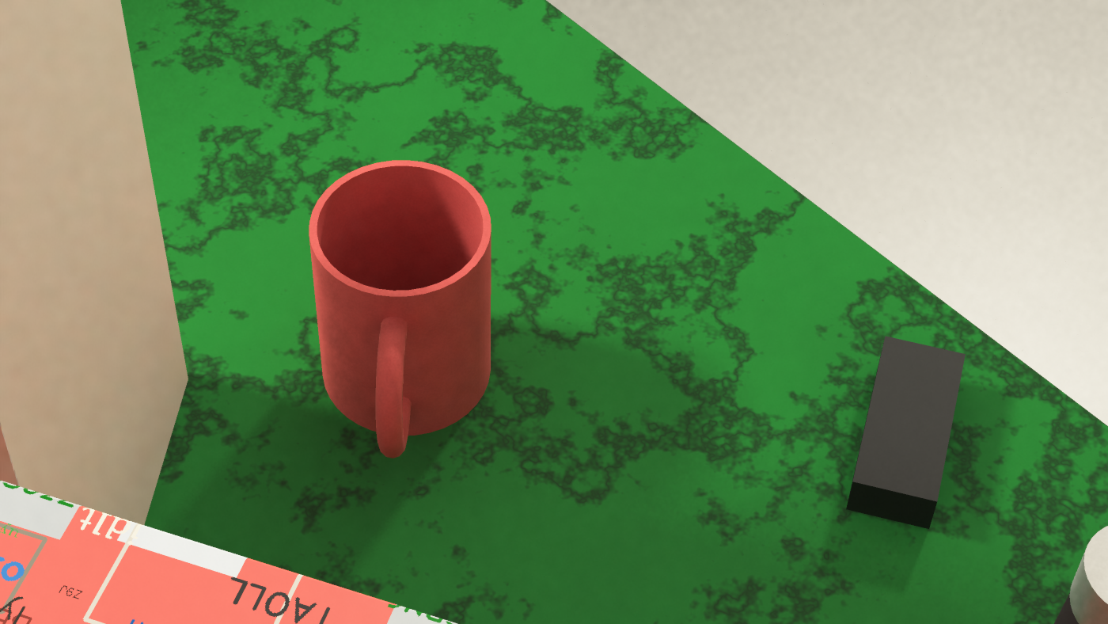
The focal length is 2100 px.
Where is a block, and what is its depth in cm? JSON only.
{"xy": [906, 432], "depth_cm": 82.7}
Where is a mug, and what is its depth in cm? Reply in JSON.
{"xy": [405, 329], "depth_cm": 78.4}
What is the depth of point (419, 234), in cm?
84.8
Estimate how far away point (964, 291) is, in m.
2.11
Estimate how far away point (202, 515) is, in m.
0.82
